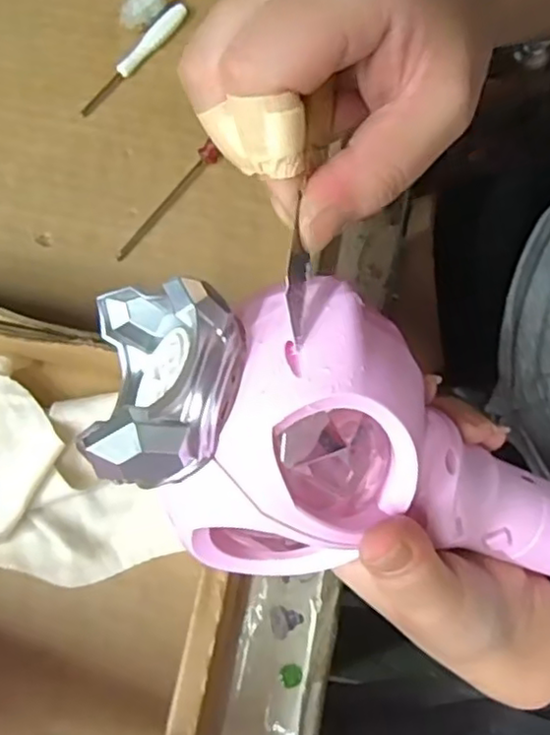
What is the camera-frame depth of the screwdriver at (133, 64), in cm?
36.5
